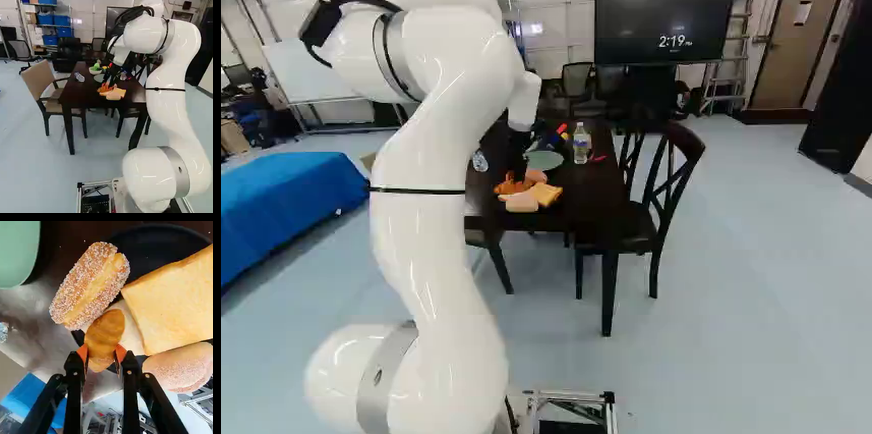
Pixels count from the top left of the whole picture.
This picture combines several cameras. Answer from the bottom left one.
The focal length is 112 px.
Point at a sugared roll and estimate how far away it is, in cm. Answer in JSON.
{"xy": [90, 286], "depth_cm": 12.3}
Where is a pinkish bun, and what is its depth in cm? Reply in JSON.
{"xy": [182, 364], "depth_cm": 15.4}
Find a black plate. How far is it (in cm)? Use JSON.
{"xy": [147, 239], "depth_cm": 13.2}
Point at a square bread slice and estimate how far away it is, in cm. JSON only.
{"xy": [182, 297], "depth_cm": 12.8}
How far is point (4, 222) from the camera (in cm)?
17.0
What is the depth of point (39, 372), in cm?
39.1
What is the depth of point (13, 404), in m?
1.662
